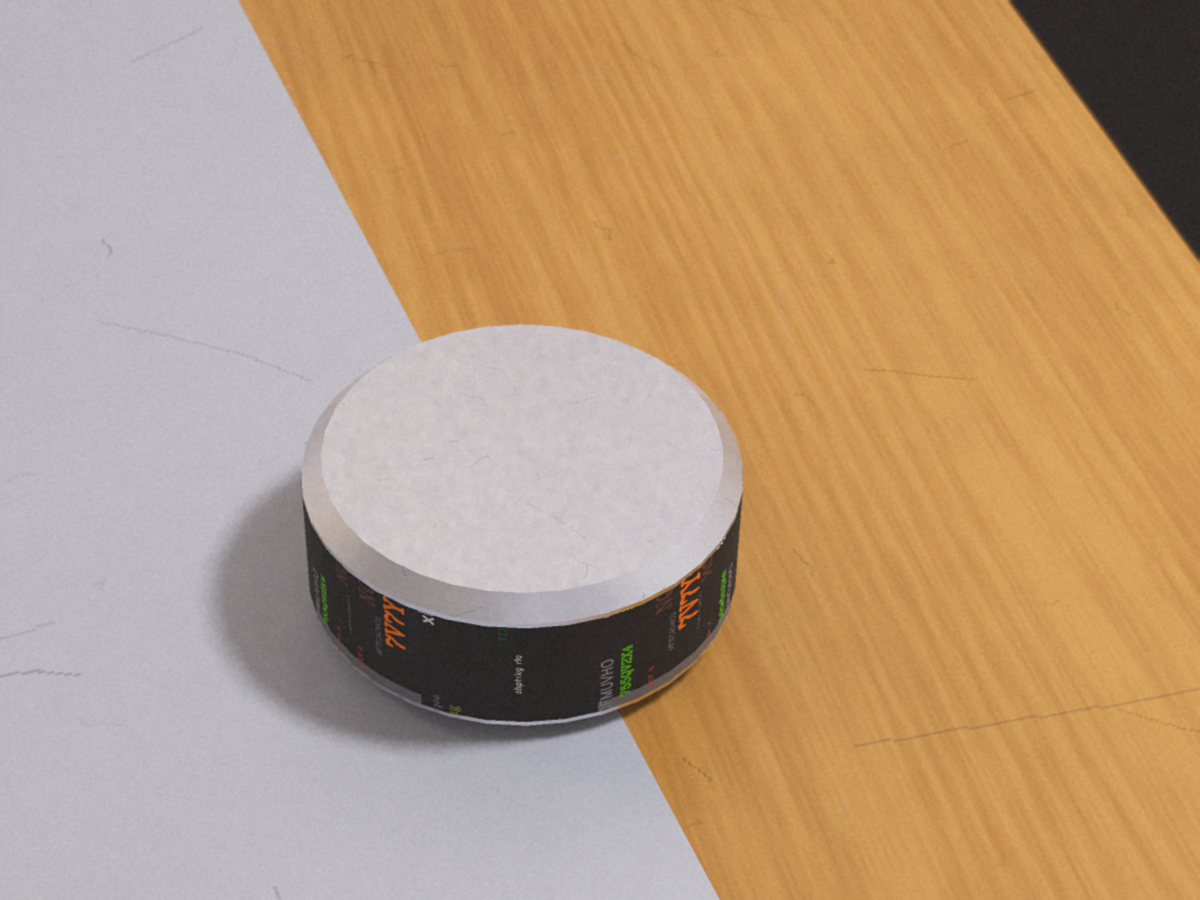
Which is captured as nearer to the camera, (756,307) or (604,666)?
(604,666)

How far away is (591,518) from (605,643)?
0.079 feet

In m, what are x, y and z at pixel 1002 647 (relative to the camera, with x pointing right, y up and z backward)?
(0.079, -0.039, -0.501)

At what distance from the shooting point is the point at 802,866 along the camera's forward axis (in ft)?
1.51

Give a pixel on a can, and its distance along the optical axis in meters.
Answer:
[522, 524], 0.474 meters

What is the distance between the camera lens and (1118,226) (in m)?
0.61

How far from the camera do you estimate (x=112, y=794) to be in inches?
18.45

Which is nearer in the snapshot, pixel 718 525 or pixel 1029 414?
pixel 718 525

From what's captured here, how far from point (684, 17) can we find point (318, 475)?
23.4 centimetres

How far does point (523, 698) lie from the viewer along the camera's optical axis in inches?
18.62

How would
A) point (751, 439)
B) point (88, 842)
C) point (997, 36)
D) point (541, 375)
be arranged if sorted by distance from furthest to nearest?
point (997, 36)
point (751, 439)
point (541, 375)
point (88, 842)

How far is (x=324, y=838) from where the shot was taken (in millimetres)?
462

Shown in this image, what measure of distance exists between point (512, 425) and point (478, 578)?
4.3 centimetres

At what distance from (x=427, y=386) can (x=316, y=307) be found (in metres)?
0.08

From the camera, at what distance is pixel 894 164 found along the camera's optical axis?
623mm

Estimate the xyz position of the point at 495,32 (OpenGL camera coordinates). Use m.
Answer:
(-0.027, 0.109, -0.664)

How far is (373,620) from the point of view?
0.47 meters

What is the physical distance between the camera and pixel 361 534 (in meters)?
0.47
